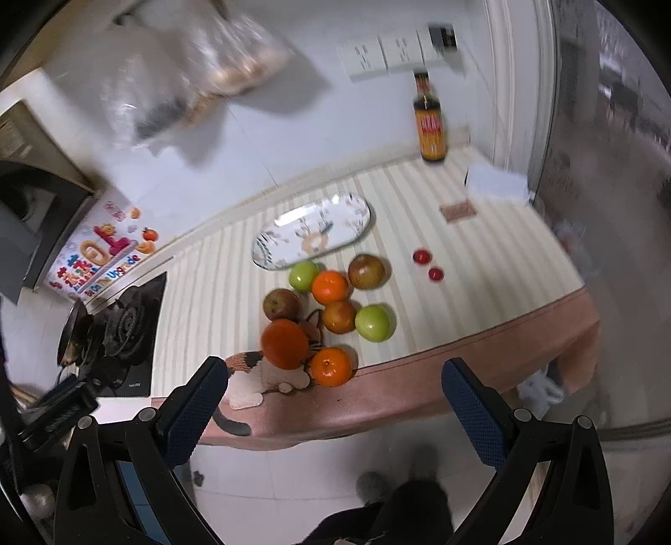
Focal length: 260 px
- need distance the dark sauce bottle at (430, 126) to the spot at (364, 331)
(Unit: millimetres)
It may not be in the frame, in which case answer "not visible".
- The distance separating the dark sauce bottle at (430, 126) and the spot at (364, 331) is roughly 468mm.
- Find the distance between the brownish-orange fruit at (339, 317) and the camera. (Unit: millimetres)
It may not be in the frame, in which case answer "not visible".
- Measured from the camera, the brownish-orange fruit at (339, 317) is 399mm away.
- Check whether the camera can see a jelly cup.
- No.
- What distance separates the cream-striped worktop at (482, 302) from the camera, in millimetres? It may not be in the frame, in which case answer "not visible".
- In camera coordinates, the cream-striped worktop at (482, 302) has a depth of 381mm.
- depth from camera for the small orange mandarin at (329, 286)
(Unit: millimetres)
It may not be in the frame, in which case answer "not visible".
- From where the picture was taken, the small orange mandarin at (329, 286) is about 432mm away.
